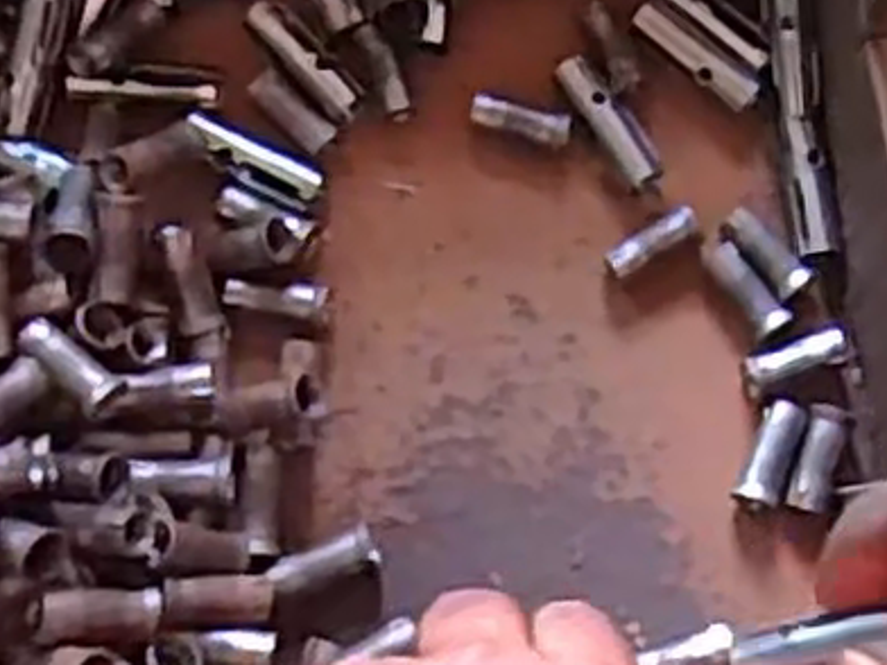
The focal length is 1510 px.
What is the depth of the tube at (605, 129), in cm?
38.0
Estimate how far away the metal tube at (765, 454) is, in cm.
35.6
